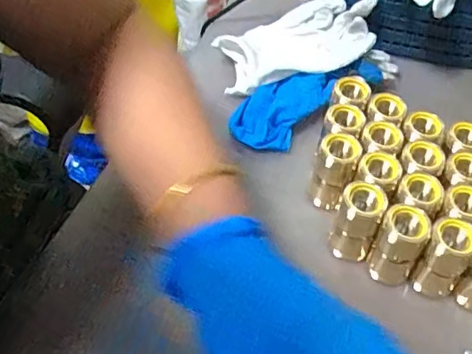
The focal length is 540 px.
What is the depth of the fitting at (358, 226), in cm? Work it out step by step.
Edge pixels: (371, 183), (340, 259)
Physical size: about 5.9 cm
Apparent size = sqrt((371 - 340)^2 + (259 - 183)^2) = 82 px
Depth = focal length * physical size / apparent size = 540 * 5.9 / 82 = 38.9 cm
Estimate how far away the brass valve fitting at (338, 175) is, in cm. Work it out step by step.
Edge pixels: (346, 134), (321, 209)
Physical size: about 6.2 cm
Apparent size = sqrt((346 - 321)^2 + (209 - 134)^2) = 79 px
Depth = focal length * physical size / apparent size = 540 * 6.2 / 79 = 42.4 cm
